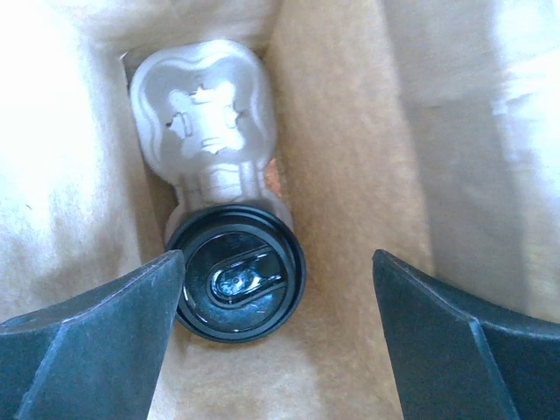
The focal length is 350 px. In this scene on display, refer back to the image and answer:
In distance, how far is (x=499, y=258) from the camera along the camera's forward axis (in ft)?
0.292

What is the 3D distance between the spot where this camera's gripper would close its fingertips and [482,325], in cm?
9.0

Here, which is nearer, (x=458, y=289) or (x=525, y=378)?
(x=525, y=378)

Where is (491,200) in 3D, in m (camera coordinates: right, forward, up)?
(0.055, 0.088, 0.003)

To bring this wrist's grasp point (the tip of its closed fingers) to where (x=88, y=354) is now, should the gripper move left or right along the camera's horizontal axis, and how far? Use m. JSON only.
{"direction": "left", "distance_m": 0.042}

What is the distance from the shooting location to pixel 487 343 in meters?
0.066

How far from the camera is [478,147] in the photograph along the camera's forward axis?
3.50 inches

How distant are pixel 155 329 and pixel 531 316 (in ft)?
0.355

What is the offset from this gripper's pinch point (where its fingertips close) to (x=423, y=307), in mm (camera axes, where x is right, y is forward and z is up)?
(42, -53, -7)

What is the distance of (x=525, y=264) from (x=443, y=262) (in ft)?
0.097

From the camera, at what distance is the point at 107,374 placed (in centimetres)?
8.5

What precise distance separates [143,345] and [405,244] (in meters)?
0.098

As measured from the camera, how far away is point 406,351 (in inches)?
4.30

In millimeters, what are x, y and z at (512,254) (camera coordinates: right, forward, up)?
(58, 85, -10)

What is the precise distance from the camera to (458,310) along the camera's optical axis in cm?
8.2

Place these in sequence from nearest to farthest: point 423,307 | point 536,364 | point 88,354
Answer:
point 536,364, point 88,354, point 423,307

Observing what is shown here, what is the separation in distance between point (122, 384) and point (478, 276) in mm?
103

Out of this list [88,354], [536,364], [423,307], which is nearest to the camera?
[536,364]

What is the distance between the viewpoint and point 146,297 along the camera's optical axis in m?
0.109

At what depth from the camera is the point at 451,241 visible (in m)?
0.106

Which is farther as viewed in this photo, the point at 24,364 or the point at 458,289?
the point at 458,289

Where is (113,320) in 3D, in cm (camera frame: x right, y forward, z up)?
(-4.3, 8.7, -2.7)

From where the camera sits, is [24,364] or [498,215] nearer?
[24,364]

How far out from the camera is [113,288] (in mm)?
98

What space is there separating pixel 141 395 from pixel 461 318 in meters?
0.094
